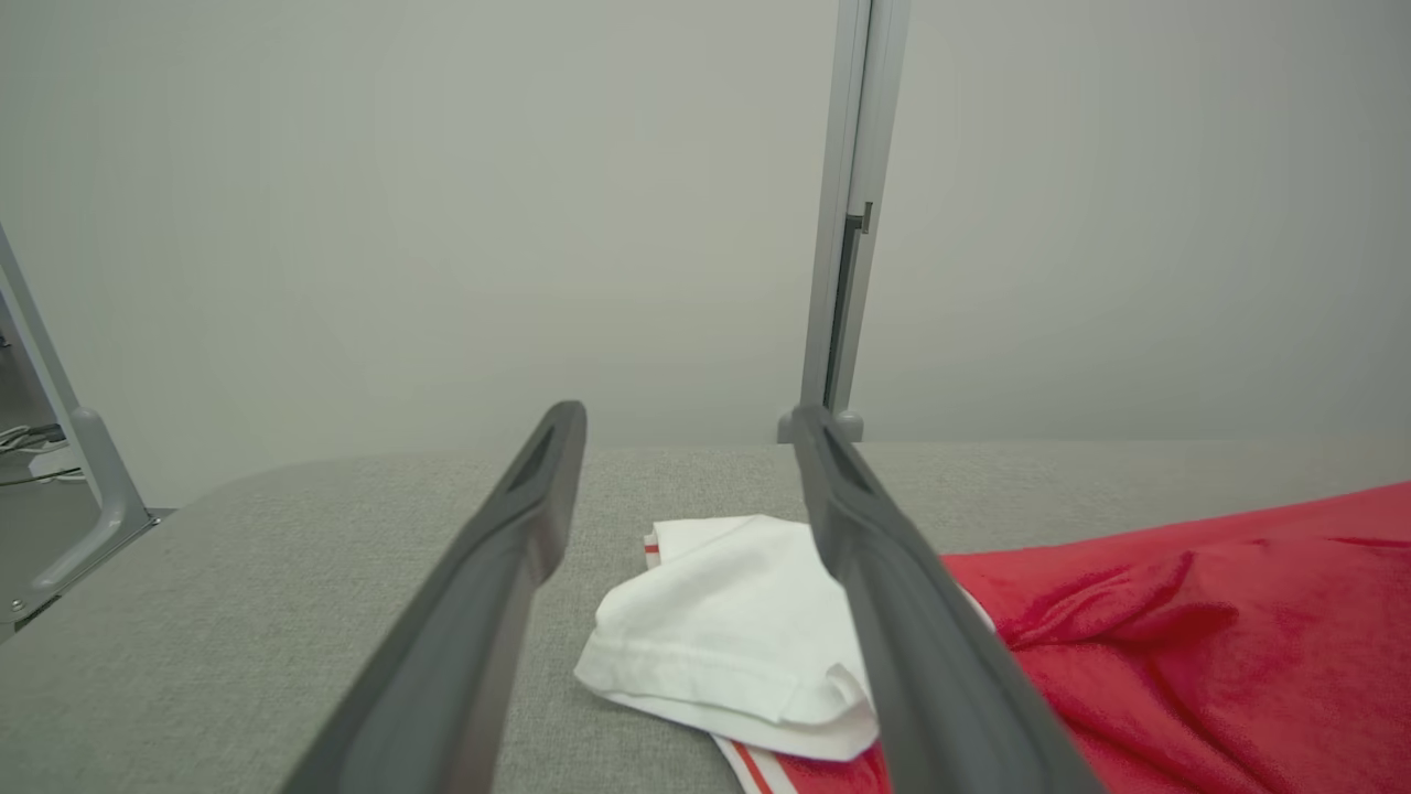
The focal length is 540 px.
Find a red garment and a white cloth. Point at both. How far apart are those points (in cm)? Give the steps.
Red garment: at (1207, 635), depth ≈ 16.6 cm
White cloth: at (722, 648), depth ≈ 20.4 cm
Gap in the image plane ≈ 15.6 cm
Depth gap = 20.4 - 16.6 = 3.8 cm
Total distance = √(gap in the image plane² + depth gap²) = √(15.6² + 3.8²) = 16.1 cm
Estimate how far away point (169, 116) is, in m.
0.553
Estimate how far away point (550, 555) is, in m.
0.083
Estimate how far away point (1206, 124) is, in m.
0.567
